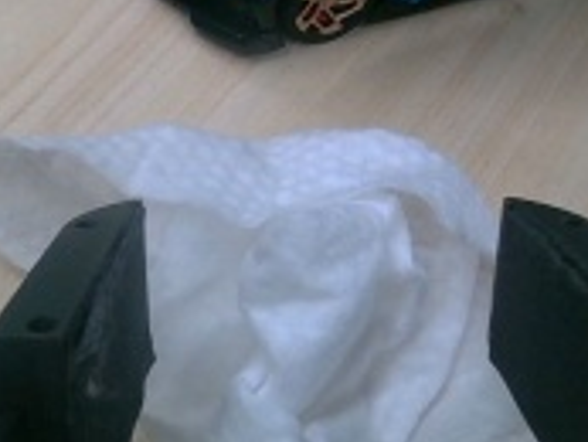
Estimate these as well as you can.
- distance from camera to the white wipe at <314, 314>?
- 3.2 inches.
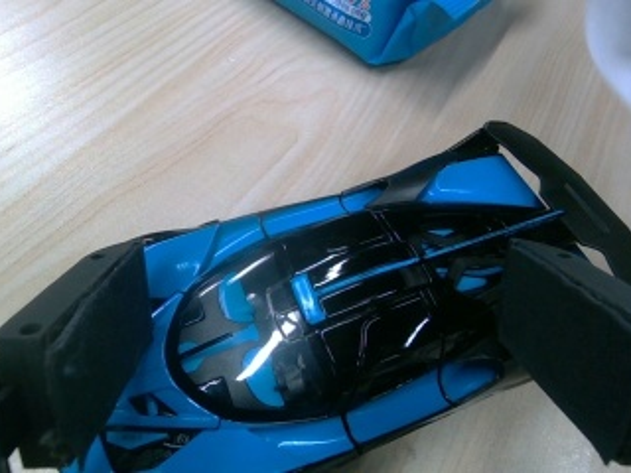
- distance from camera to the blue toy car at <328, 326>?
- 3.7 inches.
